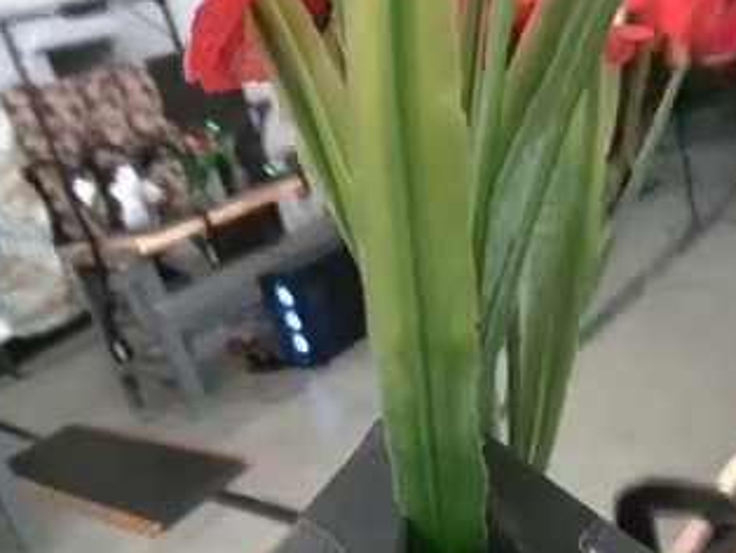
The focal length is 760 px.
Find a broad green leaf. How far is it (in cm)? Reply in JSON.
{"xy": [409, 146], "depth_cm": 6.7}
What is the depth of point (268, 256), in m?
3.614
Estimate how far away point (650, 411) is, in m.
2.455
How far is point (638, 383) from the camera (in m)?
2.637
